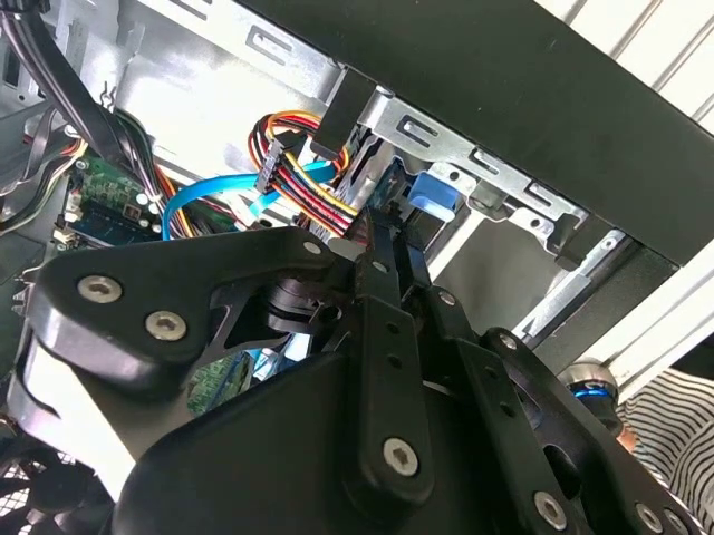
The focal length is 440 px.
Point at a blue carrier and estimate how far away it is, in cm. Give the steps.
Pixel: (430, 198)
Edge pixels: (410, 184), (455, 208)
Size in the image = sqrt((455 - 410)**2 + (208 - 184)**2) = 51 px
Real size ~ 1.8 cm
Depth = focal length * real size / size in the image = 440 * 1.8 / 51 = 15.5 cm
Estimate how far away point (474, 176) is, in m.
0.15
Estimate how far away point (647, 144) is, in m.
0.13
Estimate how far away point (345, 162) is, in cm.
20.8
